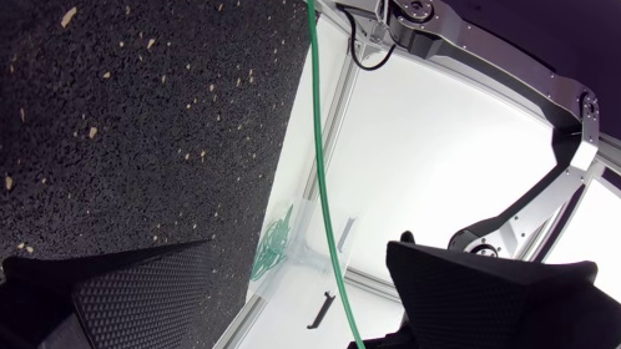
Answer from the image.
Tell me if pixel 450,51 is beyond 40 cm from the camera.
no
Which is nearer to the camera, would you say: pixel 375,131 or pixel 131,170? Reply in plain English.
Between pixel 375,131 and pixel 131,170, the lens is nearest to pixel 131,170.
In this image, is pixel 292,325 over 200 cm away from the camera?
no
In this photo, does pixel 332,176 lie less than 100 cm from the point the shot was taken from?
yes
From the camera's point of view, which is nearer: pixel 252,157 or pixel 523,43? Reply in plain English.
Comparing pixel 252,157 and pixel 523,43, the smaller distance from the camera belongs to pixel 252,157.
